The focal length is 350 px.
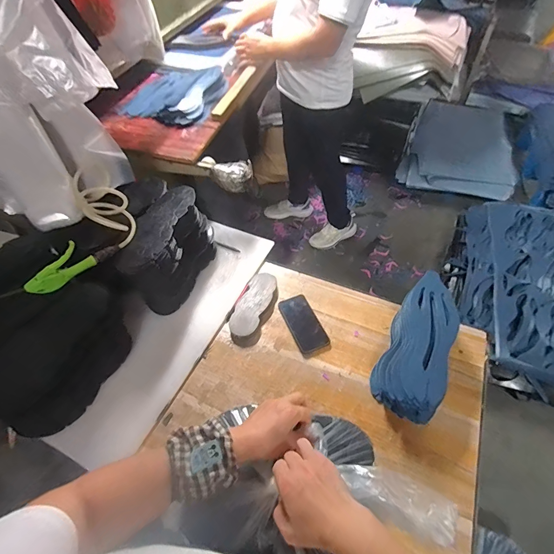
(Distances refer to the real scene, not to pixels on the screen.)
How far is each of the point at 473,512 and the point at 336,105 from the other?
1.396 meters

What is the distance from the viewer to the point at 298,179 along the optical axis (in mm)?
2141

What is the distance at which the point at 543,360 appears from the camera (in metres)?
1.256

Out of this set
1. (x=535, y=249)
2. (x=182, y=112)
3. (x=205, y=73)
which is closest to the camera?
(x=182, y=112)

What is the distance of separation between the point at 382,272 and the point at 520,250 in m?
0.636

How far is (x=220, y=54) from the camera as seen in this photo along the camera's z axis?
1.391m

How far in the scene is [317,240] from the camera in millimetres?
2002

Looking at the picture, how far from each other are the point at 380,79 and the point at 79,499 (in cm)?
203.4

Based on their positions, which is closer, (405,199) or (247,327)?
(247,327)

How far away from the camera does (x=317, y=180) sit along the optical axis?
7.018ft

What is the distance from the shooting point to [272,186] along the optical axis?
7.217ft

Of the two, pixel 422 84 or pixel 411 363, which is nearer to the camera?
pixel 411 363

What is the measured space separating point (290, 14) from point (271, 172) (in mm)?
1019

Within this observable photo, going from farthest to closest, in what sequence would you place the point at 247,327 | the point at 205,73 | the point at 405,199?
the point at 405,199 > the point at 205,73 > the point at 247,327

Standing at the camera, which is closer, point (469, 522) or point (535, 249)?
point (469, 522)

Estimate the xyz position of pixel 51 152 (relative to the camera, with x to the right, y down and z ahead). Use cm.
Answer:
(-47.6, -26.3, 73.7)

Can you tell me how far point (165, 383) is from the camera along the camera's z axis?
2.582 ft

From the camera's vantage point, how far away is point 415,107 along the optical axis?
2.019 meters

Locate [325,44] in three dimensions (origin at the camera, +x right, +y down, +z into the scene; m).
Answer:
(0.164, -0.789, 1.174)

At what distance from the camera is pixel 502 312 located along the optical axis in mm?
1379

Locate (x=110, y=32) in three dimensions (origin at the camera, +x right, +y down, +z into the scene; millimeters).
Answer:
(-366, -538, 770)

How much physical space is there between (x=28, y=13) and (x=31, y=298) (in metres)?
0.469

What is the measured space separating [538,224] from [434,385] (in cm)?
146.8
